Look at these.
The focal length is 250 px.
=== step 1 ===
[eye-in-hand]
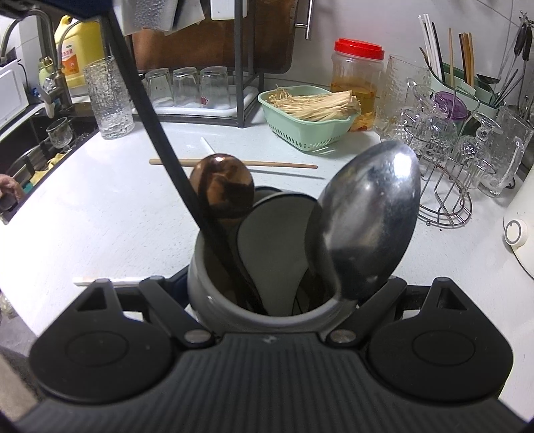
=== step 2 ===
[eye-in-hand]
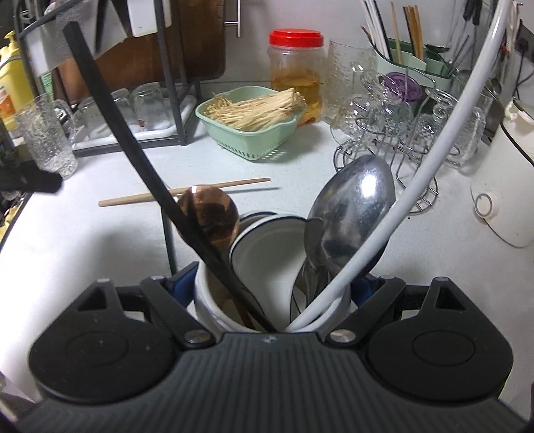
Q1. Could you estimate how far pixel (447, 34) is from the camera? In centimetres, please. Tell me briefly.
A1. The camera is 32.2 cm from pixel (447, 34).

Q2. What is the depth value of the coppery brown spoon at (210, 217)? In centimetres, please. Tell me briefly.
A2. 8.9 cm, roughly.

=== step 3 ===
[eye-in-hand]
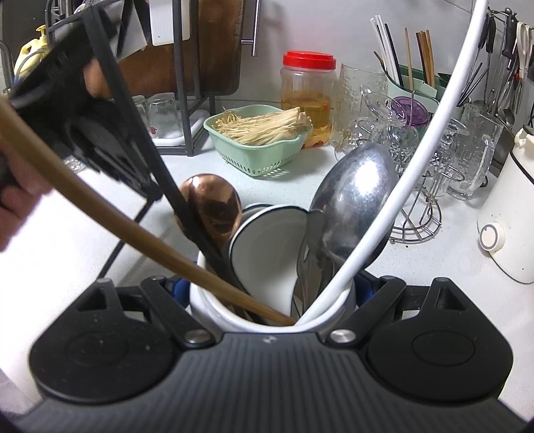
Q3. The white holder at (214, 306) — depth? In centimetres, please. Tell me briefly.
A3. Looks like 8.2 cm.

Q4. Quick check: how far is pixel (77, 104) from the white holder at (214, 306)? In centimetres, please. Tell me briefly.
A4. Best guess: 15.3 cm.

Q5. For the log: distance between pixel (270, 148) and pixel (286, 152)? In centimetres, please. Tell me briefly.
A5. roughly 3.5 cm

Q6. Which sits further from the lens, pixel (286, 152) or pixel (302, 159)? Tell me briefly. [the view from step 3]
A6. My answer is pixel (302, 159).

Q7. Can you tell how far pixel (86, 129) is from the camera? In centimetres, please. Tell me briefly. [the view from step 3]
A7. The camera is 13.4 cm from pixel (86, 129).

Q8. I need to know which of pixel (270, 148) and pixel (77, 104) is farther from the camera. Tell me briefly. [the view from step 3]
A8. Pixel (270, 148) is farther.

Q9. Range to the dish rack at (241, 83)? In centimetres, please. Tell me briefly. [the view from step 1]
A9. 35.2 cm.

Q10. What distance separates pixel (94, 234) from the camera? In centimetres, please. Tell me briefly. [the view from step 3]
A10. 25.4 cm or so.

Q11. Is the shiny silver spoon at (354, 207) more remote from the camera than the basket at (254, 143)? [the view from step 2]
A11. No.

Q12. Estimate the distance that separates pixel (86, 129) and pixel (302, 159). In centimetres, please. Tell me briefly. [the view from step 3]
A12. About 31.8 cm apart.

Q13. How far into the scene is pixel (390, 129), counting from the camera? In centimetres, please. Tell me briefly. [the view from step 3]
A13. 27.5 cm.

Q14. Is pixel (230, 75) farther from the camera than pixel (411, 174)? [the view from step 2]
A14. Yes.

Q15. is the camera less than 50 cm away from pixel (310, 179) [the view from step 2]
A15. Yes.

